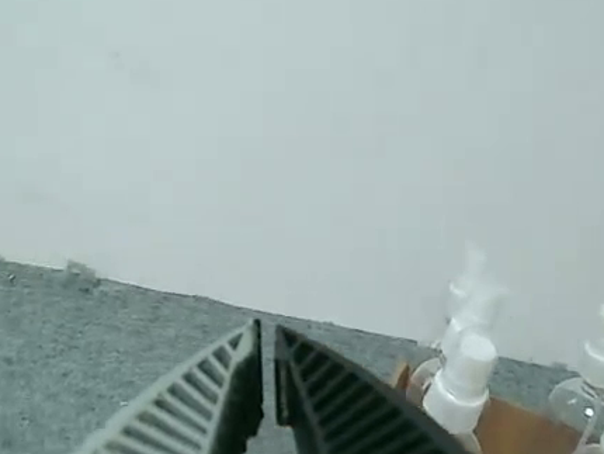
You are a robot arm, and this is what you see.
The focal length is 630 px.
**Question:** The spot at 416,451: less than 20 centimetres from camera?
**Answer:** yep

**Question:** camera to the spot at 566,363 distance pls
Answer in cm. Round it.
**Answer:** 58 centimetres.

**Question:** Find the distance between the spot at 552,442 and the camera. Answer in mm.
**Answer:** The spot at 552,442 sits about 427 millimetres away.

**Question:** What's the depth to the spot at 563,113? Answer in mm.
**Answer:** It's about 495 millimetres away.

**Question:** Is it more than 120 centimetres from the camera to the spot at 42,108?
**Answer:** nope

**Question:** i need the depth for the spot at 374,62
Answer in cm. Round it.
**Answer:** About 49 centimetres from the camera.

